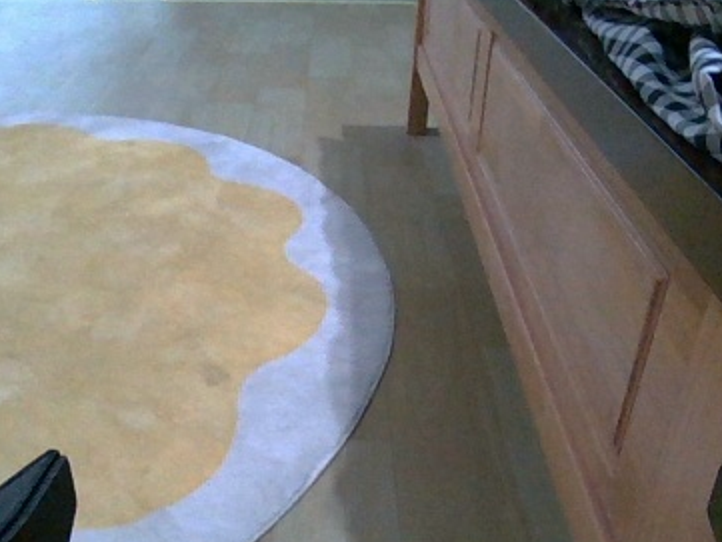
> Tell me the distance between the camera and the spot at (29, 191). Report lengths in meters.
1.382 metres
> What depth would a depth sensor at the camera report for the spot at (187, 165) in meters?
1.515 metres
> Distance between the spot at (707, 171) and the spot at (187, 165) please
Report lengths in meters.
1.300 metres
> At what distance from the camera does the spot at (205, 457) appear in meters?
0.804 metres
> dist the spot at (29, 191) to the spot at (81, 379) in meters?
0.603 metres
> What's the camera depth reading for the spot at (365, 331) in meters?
1.034 metres
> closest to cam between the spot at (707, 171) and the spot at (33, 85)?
the spot at (707, 171)
